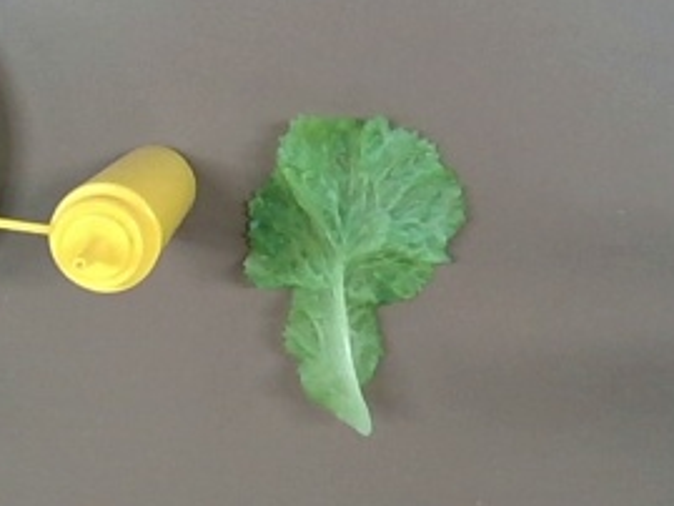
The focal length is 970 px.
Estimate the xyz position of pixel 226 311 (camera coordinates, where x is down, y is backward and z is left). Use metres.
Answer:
(0.034, -0.561, 0.064)

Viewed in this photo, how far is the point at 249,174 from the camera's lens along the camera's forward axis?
543 millimetres

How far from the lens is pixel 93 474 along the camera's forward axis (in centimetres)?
58.3

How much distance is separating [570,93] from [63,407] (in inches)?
13.48

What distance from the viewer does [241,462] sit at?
0.582 metres

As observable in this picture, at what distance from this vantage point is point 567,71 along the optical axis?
532 mm

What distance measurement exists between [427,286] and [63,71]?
23.7 cm

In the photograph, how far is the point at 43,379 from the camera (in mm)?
569

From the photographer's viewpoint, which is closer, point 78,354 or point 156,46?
point 156,46

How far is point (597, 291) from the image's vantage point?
56.0 cm

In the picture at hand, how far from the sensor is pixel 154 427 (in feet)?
1.891

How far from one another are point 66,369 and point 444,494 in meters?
0.235

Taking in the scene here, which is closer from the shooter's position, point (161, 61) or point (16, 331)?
point (161, 61)

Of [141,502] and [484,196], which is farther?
[141,502]

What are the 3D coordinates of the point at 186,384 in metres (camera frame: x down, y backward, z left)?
(0.077, -0.571, 0.088)

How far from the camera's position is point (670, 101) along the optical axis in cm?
53.6

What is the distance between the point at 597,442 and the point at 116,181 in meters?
0.330

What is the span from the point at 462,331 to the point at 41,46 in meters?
0.287

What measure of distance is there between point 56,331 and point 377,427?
19.5 cm

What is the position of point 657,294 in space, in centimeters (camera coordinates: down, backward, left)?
(2.3, -56.1, -18.2)

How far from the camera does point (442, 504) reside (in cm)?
58.9
